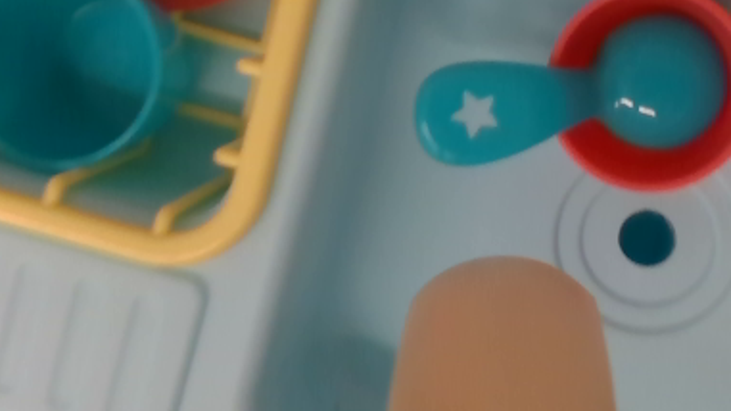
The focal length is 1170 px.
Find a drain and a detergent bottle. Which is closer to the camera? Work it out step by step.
Drain: at (647, 237), depth ≈ 37.1 cm
Detergent bottle: at (497, 363), depth ≈ 14.6 cm
Compare the depths: 14.6 < 37.1
Closer: detergent bottle
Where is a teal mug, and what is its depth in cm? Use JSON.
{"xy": [66, 68], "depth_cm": 36.9}
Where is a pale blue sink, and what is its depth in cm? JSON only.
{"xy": [363, 231], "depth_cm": 37.0}
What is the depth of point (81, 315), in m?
0.322
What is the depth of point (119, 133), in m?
0.360
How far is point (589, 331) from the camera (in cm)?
17.1
